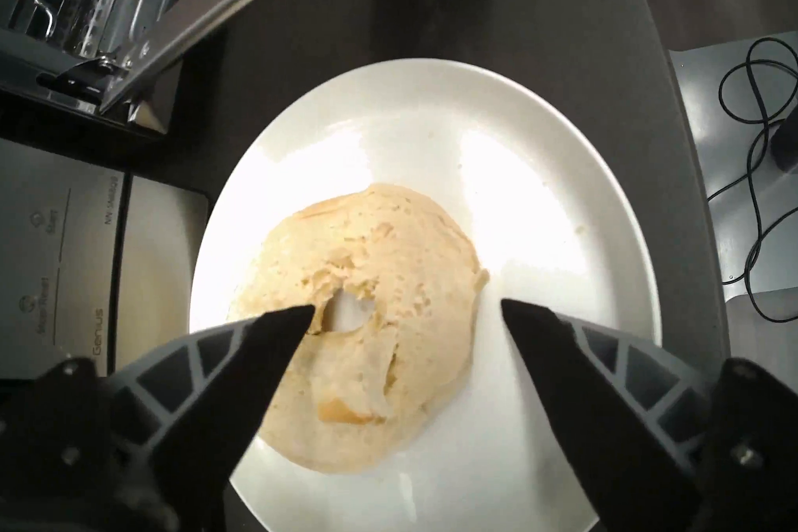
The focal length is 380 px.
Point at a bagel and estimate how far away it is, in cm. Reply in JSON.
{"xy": [357, 393], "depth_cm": 10.9}
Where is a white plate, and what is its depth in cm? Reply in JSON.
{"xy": [480, 504], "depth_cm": 10.6}
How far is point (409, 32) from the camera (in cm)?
16.4
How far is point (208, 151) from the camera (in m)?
0.21
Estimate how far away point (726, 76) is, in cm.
72.8
